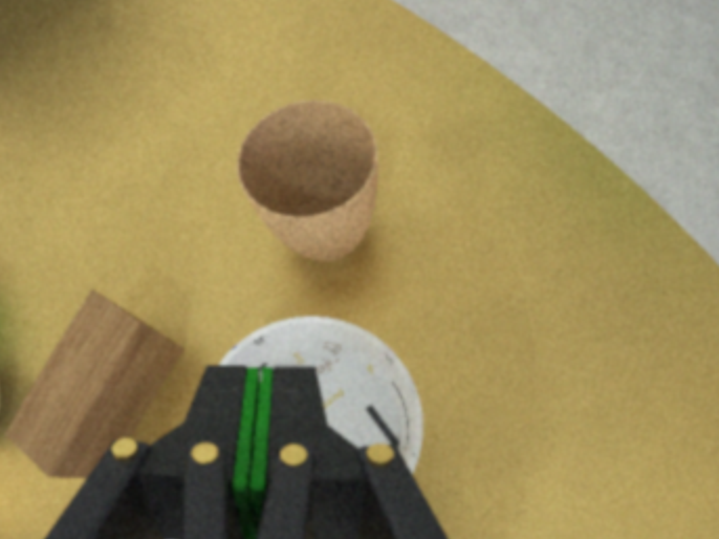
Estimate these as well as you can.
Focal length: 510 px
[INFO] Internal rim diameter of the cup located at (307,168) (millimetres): 88 millimeters
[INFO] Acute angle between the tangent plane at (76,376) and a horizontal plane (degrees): 0 deg
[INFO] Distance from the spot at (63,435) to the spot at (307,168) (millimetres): 268 millimeters
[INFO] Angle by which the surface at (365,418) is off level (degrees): 0 deg
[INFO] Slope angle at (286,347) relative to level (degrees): 84 deg
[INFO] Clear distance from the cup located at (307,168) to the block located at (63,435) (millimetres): 106 millimeters
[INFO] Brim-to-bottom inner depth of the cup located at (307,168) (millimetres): 104 millimeters
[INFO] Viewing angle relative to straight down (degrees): 21 deg
